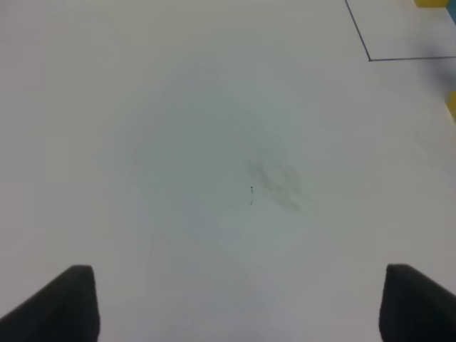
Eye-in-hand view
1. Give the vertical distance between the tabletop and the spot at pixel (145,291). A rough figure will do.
Its height is 0 mm.
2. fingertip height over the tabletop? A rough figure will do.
The tips are 236 mm up.
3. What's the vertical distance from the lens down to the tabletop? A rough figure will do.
It's 355 mm up.
